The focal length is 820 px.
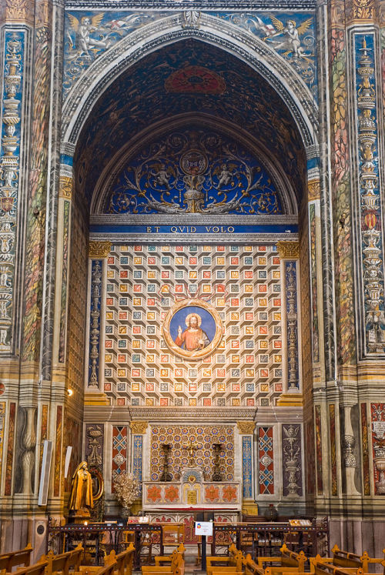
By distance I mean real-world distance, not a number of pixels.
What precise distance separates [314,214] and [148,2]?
6811mm

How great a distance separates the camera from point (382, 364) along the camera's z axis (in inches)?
711

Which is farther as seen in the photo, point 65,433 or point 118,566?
point 65,433

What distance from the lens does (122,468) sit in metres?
22.2

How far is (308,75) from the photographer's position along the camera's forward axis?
20.2 m

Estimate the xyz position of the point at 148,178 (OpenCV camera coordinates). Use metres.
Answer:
(-1.31, -3.29, 24.66)

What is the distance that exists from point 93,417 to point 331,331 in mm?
7487

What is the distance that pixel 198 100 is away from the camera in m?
23.7

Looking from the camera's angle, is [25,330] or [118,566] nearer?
[118,566]

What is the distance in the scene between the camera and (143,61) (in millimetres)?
20906

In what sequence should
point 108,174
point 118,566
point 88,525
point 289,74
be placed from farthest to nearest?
point 108,174, point 289,74, point 88,525, point 118,566

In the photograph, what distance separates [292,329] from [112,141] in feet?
24.3

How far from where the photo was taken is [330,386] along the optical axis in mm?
18375

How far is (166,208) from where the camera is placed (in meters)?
24.3

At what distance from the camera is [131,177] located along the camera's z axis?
24.6 m

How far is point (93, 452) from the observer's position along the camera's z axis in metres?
22.2

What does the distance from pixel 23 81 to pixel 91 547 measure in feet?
35.8

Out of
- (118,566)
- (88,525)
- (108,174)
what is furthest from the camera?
(108,174)

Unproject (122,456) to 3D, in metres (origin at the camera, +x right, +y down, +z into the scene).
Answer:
(-1.92, 4.59, 22.31)

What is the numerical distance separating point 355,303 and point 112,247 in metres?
8.19

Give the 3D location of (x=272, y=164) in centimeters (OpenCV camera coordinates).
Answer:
(239, -366, 2438)

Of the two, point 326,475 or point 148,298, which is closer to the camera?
point 326,475

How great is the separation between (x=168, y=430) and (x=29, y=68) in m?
10.2
